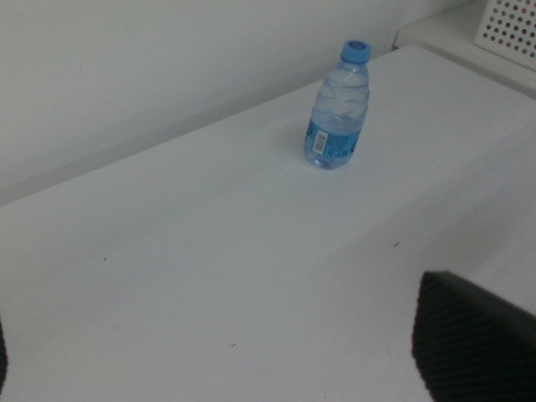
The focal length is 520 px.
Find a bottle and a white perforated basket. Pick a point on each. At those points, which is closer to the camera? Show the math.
Bottle: at (339, 106), depth ~ 63.4 cm
White perforated basket: at (523, 18), depth ~ 89.1 cm
Comparison: 63.4 < 89.1
Closer to the camera: bottle
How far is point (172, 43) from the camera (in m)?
0.69
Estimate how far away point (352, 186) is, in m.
0.66
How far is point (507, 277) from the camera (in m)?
0.56
